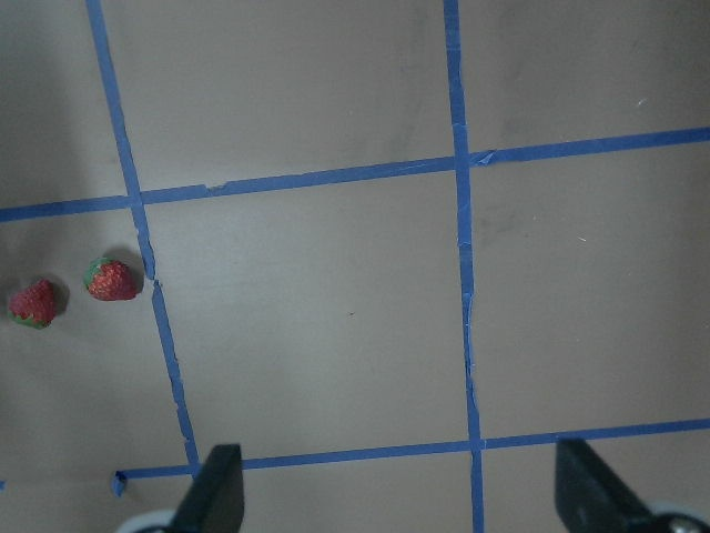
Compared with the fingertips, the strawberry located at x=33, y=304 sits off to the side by 25.3 centimetres left.
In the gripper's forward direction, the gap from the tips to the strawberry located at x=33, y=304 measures 21.9 centimetres.
